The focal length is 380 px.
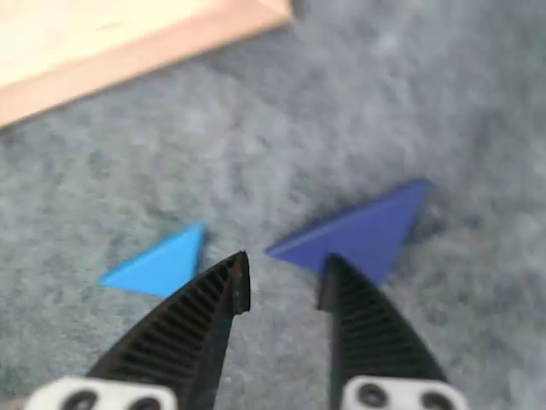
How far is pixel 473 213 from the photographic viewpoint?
15.7cm

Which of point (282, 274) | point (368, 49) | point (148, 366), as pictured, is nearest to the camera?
point (148, 366)

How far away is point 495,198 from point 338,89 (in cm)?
7.8

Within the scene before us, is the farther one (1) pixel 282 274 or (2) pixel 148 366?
(1) pixel 282 274

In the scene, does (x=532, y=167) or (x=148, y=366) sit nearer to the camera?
(x=148, y=366)

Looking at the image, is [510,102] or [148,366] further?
[510,102]

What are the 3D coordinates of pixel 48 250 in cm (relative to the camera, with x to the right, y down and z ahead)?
(-9.0, 1.8, 14.9)

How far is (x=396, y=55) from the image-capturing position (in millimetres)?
135

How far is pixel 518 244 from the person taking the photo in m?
0.162

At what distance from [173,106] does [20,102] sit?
50 millimetres

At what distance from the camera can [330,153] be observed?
0.474 feet

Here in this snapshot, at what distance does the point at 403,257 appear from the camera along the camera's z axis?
16.1 cm

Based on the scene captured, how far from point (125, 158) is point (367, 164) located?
0.294ft

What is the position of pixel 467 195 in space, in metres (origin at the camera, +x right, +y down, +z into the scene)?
(0.074, -0.004, 0.154)

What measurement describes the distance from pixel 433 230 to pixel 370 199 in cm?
3.0

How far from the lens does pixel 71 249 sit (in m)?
0.150

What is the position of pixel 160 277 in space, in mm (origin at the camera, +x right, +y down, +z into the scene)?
(-46, 27, 147)

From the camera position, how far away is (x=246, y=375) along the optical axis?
17.4 centimetres

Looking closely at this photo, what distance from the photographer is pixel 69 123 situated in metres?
0.134

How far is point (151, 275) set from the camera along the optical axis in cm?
14.7

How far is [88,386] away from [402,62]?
0.132 meters

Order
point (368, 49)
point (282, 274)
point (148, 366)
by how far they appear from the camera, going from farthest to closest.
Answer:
point (282, 274), point (368, 49), point (148, 366)

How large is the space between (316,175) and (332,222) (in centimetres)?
1.9
